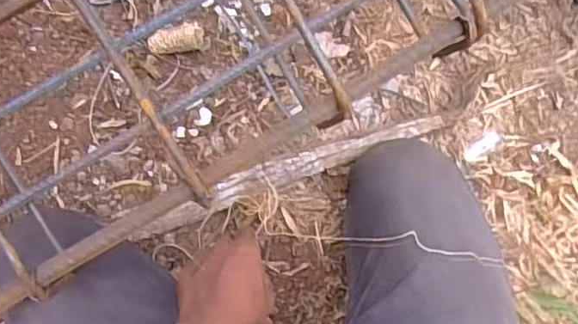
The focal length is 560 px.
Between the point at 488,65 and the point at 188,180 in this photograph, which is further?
the point at 488,65

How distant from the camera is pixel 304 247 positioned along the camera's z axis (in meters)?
0.710

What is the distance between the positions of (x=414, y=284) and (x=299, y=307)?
0.217 metres

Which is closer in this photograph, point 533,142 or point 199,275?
point 199,275

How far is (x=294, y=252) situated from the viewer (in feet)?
2.314

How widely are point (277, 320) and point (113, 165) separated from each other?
0.279m

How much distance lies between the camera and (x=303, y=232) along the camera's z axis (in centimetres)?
70.9

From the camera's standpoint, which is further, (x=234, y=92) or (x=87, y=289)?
(x=234, y=92)

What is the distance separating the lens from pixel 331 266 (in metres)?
0.720

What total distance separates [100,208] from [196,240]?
0.122m

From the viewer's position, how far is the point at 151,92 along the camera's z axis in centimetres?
67.8

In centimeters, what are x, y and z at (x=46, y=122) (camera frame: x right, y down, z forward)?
(-29.2, -4.8, 65.1)

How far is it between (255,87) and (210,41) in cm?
8.1

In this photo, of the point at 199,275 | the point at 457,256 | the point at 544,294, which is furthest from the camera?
the point at 544,294

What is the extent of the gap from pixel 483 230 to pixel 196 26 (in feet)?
1.308

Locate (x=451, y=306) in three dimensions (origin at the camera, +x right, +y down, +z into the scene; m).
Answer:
(0.143, 0.128, 0.508)

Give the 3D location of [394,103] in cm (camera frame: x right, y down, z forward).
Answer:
(13.5, -7.5, 74.3)

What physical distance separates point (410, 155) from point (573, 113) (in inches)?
10.99

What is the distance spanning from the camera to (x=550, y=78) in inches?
30.48

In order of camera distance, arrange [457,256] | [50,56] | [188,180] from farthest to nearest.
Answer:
[50,56] → [457,256] → [188,180]

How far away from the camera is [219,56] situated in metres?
0.707

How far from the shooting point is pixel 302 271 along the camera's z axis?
715 mm

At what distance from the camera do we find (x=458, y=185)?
2.060 feet
